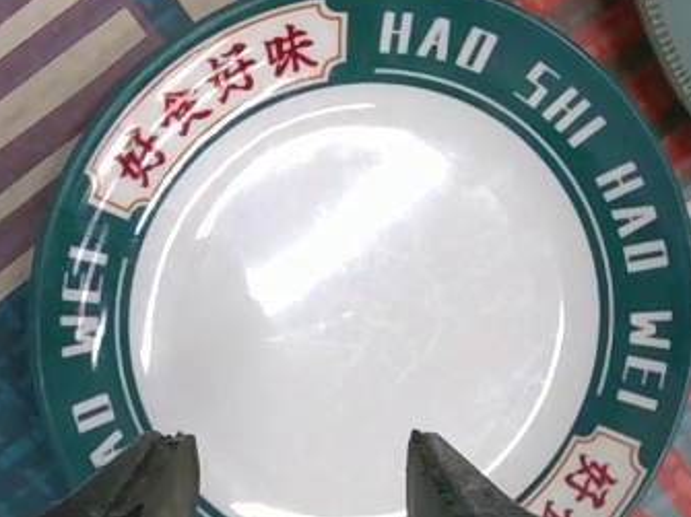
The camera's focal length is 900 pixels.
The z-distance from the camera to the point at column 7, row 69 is 26.1 cm.
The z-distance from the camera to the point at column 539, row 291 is 28.8 cm.
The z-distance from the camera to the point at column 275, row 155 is 27.1 cm.
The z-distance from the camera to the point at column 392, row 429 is 28.1 cm.
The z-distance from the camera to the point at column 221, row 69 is 25.6 cm.
